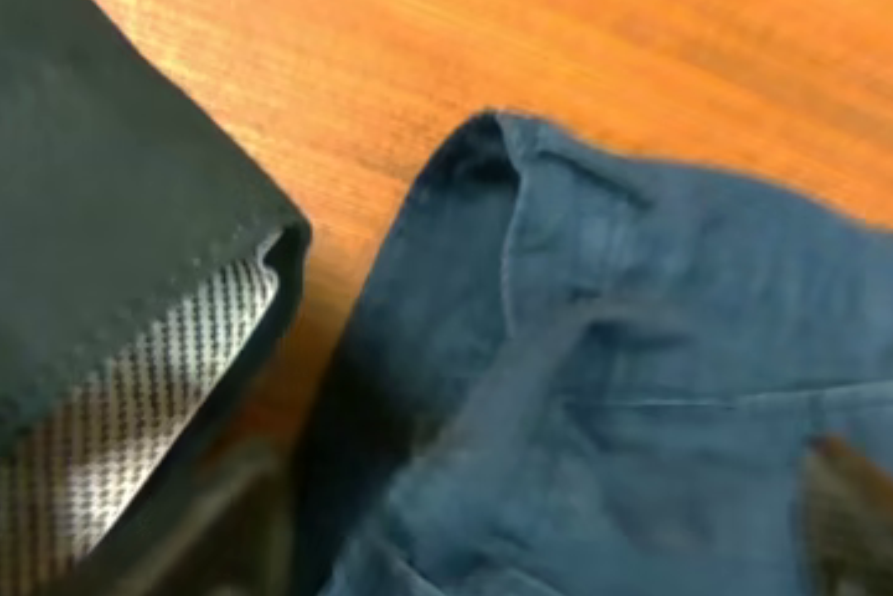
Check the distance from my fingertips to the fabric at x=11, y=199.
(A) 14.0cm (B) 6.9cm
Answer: B
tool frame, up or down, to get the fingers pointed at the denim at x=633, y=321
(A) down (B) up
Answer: A
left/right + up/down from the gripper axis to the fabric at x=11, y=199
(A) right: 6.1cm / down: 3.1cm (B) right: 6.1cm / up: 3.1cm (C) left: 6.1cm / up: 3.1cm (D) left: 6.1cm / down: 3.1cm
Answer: C
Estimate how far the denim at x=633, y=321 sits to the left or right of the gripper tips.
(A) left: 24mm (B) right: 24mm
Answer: B
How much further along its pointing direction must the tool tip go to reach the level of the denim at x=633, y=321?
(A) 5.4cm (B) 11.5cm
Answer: B
